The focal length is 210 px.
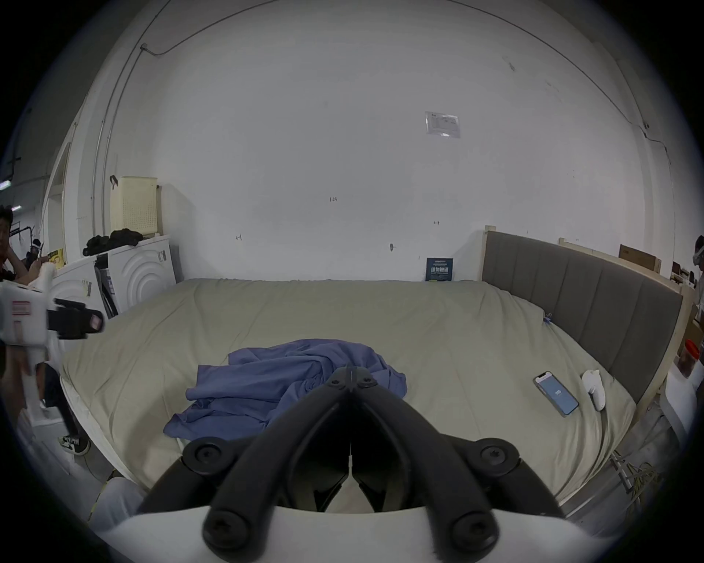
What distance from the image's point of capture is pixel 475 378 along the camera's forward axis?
40.3 cm

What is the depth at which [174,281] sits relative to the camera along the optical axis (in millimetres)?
1190

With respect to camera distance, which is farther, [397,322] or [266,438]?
[397,322]

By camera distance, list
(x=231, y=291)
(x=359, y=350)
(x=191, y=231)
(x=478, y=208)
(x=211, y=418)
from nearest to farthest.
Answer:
1. (x=211, y=418)
2. (x=359, y=350)
3. (x=231, y=291)
4. (x=478, y=208)
5. (x=191, y=231)

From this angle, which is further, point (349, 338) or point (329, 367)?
point (349, 338)

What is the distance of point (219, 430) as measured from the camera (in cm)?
26.1

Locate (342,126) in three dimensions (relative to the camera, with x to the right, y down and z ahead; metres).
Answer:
(-0.056, -0.906, 0.993)

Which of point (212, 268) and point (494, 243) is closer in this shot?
point (494, 243)

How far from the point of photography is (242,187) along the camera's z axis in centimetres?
112.1

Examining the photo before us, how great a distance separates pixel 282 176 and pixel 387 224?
68.9 centimetres

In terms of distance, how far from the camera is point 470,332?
0.58 m

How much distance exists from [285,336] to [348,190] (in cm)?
87.5

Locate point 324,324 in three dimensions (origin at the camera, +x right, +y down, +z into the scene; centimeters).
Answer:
(-9.1, 14.1, 67.5)

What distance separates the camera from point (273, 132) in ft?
3.32

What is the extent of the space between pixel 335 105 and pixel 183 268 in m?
1.61

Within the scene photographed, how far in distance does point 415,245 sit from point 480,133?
2.910 ft

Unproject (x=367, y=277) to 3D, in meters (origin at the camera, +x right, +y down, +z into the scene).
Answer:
(0.092, -0.028, 1.256)

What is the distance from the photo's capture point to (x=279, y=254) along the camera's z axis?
123.9 centimetres

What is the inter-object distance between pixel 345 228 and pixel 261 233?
0.53 m

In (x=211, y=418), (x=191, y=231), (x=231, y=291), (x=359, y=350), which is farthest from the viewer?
(x=191, y=231)

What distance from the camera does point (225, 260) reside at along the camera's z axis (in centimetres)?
126.5

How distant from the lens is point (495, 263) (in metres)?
0.95

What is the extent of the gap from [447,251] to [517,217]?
602 mm
